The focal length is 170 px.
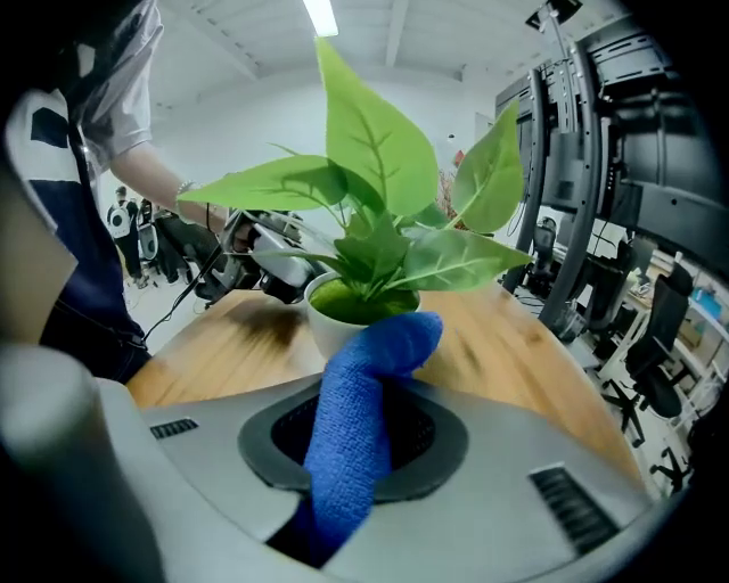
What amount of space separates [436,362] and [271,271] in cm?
20.1

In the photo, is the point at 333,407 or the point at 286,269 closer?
the point at 333,407

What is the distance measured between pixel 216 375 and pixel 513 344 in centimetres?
37.8

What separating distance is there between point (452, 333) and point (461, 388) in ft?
0.299

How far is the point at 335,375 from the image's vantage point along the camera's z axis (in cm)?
7.4

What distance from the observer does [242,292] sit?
0.965 feet

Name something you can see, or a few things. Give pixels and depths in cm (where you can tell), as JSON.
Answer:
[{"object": "round white flower pot", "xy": [328, 329]}, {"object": "blue terry cloth", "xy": [362, 377], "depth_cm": 7.4}]

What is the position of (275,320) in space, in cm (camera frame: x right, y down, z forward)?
(-12.7, 4.2, 23.0)

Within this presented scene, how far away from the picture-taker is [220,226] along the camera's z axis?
185mm

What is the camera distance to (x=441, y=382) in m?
0.157

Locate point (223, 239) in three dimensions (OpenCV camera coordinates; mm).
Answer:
(-167, -62, 168)

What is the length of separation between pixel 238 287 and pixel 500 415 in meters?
0.267

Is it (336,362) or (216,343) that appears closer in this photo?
(336,362)

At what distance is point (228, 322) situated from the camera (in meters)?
0.212

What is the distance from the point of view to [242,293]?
290 mm

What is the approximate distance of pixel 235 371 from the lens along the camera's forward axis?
0.481ft

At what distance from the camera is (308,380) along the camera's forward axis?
84mm

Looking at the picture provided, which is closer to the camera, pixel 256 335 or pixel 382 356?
pixel 382 356
